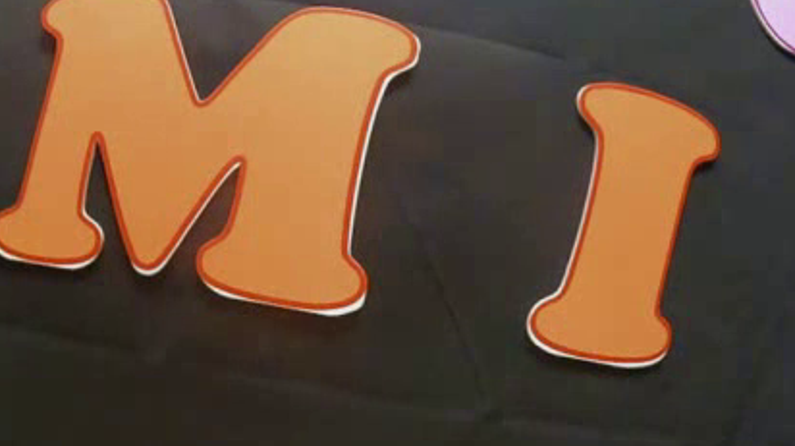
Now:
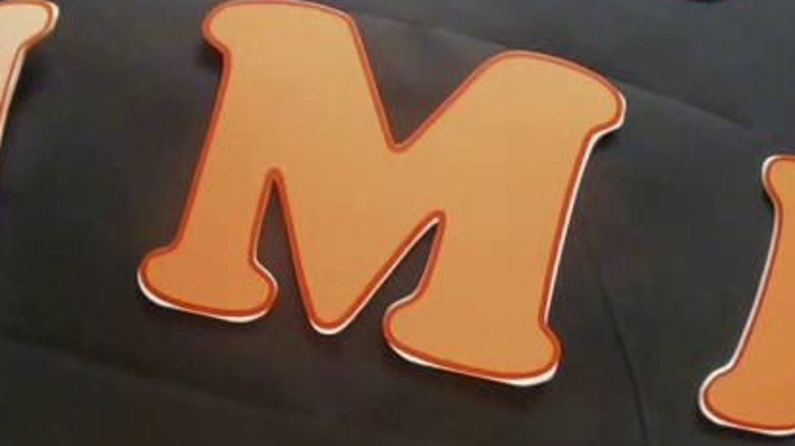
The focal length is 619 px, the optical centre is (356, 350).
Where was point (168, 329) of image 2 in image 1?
[20, 281]
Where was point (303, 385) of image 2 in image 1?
[136, 325]
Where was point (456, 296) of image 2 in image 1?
[260, 233]
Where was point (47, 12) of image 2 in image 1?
out of view
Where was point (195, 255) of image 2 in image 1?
[35, 213]
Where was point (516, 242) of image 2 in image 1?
[316, 181]
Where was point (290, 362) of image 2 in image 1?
[124, 305]
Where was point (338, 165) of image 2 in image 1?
[151, 123]
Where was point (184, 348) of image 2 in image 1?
[35, 299]
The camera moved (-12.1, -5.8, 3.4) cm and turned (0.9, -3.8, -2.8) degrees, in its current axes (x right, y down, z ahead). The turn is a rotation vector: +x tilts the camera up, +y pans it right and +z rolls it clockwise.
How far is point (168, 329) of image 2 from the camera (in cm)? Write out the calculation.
Match in image 1: (20, 281)
Lens distortion: too large to triangulate
Depth ≈ 51.5 cm
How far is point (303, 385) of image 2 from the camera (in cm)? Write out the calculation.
Match in image 1: (136, 325)
Lens distortion: too large to triangulate
Depth ≈ 51.8 cm
